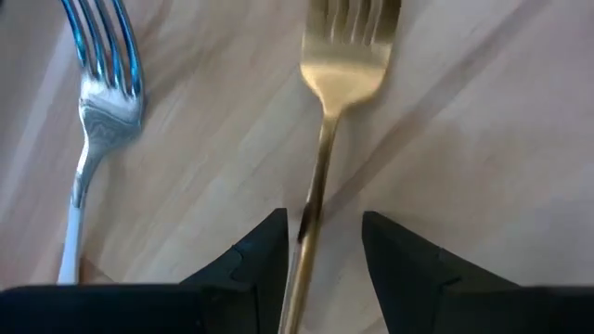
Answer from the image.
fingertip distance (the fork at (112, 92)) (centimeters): 9
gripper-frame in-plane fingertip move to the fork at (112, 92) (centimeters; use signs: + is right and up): (-8, 4)
